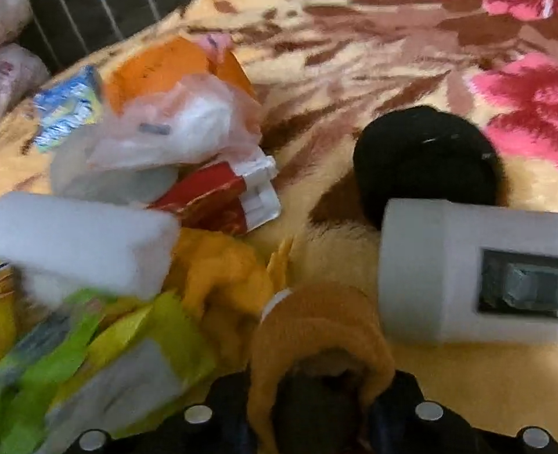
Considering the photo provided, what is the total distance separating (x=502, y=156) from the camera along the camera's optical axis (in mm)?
162

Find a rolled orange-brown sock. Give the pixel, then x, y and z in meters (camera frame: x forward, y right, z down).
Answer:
(320, 368), at (0.081, 0.010, 0.034)

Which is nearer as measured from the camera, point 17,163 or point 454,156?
point 454,156

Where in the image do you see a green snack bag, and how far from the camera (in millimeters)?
(41, 392), 79 millimeters

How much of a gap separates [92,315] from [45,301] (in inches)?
3.43

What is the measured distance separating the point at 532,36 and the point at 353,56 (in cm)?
18.1

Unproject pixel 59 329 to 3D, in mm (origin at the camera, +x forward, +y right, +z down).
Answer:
(92, -68, 29)

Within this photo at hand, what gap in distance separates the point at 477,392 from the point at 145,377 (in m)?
0.11

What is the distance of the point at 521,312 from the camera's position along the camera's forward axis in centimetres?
8.2

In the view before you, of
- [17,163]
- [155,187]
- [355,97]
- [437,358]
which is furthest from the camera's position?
[17,163]

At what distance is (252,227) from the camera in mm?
175

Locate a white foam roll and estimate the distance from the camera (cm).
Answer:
(79, 243), 12.0 cm

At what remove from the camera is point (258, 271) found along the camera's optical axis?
0.13 m

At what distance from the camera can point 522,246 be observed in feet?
0.28

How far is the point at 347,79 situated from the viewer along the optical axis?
235mm

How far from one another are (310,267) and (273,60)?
20.7 centimetres

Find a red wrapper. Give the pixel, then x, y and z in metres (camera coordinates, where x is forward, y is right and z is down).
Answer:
(213, 199), at (0.161, -0.030, -0.013)

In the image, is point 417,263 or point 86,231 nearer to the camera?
point 417,263

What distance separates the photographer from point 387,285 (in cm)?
9.7

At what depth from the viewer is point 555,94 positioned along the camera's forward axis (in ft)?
0.58

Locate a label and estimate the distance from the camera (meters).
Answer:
(492, 272), 0.085 meters

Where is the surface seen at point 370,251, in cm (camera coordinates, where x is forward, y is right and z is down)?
(15.1, 4.0, 1.1)
